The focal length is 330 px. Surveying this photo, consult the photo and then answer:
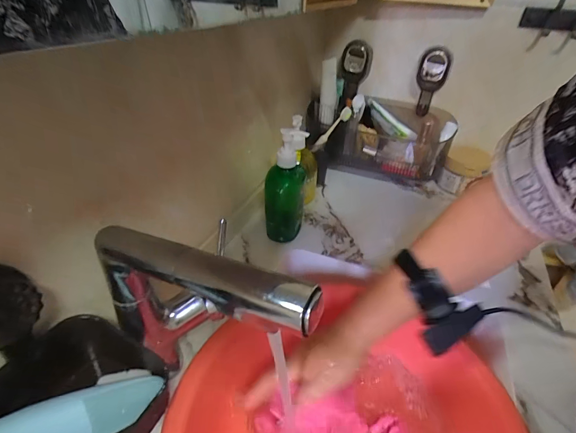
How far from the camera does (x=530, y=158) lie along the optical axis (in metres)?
0.27

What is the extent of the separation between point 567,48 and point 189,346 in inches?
30.12

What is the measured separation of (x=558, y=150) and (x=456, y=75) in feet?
1.58

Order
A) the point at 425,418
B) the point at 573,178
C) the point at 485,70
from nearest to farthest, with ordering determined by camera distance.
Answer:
the point at 573,178
the point at 425,418
the point at 485,70

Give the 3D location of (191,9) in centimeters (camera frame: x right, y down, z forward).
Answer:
(-25.3, -54.2, 86.7)

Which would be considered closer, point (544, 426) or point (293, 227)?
point (544, 426)

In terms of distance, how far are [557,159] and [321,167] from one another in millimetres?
543

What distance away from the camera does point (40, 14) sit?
1.121 feet

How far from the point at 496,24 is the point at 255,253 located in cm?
59.3

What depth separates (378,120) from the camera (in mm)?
731

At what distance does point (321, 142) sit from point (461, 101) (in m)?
0.31

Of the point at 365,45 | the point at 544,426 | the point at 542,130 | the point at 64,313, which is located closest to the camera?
the point at 542,130

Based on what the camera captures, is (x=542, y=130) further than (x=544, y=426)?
No

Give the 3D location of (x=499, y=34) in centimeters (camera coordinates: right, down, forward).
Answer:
(38.8, -33.2, 58.3)

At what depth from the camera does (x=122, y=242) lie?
0.27 metres

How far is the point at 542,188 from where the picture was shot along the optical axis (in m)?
0.26

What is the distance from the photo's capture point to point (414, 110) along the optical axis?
74.1 centimetres

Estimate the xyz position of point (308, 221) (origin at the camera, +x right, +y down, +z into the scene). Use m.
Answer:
(0.040, 0.009, 0.621)

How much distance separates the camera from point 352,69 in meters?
0.73

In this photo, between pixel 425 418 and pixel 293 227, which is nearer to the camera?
pixel 425 418

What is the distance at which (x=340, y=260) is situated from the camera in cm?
53.8

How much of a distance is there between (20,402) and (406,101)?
0.78 meters

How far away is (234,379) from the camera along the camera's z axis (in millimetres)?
420
